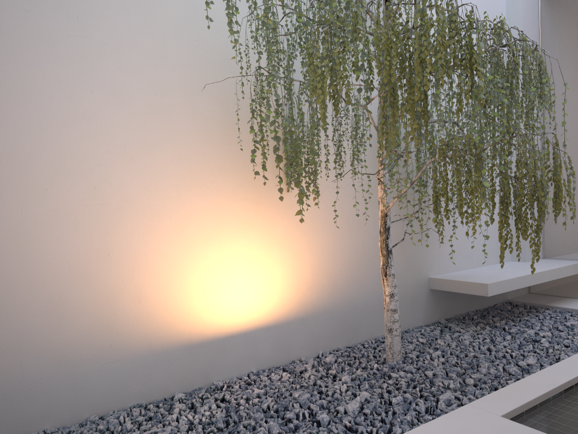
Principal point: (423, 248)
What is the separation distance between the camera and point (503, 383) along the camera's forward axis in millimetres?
2741

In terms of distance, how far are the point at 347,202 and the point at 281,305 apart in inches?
35.6

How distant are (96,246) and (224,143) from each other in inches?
36.4

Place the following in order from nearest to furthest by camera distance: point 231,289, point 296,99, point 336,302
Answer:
point 231,289
point 296,99
point 336,302

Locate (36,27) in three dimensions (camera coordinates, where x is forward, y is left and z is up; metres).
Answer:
(2.38, 1.95, 1.11)

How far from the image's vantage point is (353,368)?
3.13 meters

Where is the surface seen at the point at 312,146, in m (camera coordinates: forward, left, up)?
(2.46, 0.58, 0.53)

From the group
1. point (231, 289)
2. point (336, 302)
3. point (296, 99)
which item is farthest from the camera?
point (336, 302)

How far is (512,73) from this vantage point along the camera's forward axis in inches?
109

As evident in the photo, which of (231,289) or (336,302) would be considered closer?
(231,289)

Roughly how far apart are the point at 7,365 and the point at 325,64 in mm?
2146

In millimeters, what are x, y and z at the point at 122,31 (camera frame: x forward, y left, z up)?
(2613, 1677, 1198)

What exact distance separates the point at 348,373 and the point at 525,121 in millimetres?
2031

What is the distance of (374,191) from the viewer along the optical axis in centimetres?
377

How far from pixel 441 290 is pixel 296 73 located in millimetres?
2172

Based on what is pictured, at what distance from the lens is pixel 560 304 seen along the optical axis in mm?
4556

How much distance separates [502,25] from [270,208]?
186 centimetres

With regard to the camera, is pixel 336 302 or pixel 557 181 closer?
pixel 557 181

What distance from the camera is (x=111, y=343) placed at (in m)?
2.64

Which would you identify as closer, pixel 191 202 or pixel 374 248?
pixel 191 202

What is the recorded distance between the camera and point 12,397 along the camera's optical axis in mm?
2373

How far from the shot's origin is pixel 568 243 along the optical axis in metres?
4.77

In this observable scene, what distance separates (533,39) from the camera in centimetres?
475
